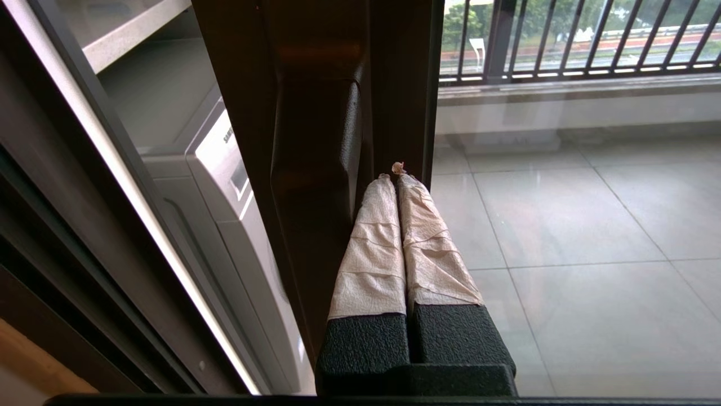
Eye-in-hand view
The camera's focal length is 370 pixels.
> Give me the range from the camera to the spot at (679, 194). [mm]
Roughly 1529 millimeters from the viewpoint.
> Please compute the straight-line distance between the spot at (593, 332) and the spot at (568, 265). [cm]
~25.9 centimeters
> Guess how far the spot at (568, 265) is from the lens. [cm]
Looks like 134.3 centimeters.
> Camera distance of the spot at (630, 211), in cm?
The depth is 148.2 centimeters.
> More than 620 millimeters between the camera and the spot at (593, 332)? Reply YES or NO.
YES
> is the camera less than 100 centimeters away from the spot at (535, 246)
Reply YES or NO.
NO
